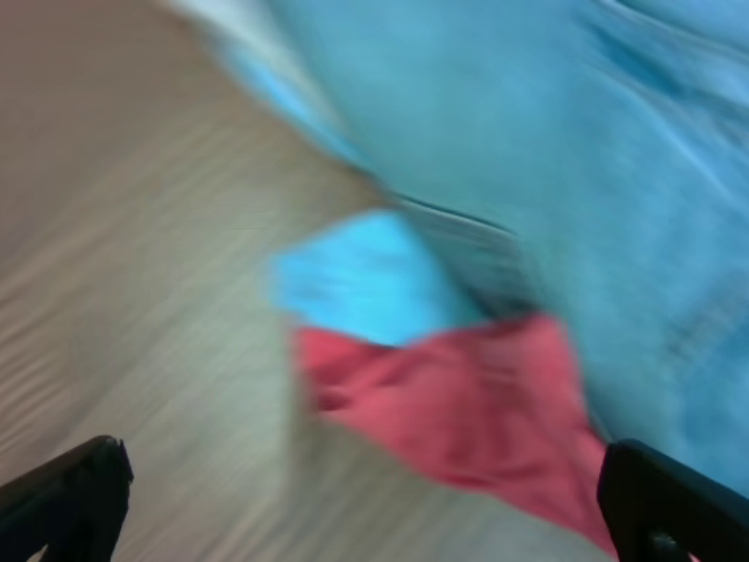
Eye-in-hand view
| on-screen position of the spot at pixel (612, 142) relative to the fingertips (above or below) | above |
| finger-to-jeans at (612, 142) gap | 9.2 inches |
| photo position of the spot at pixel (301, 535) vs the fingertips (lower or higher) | lower |
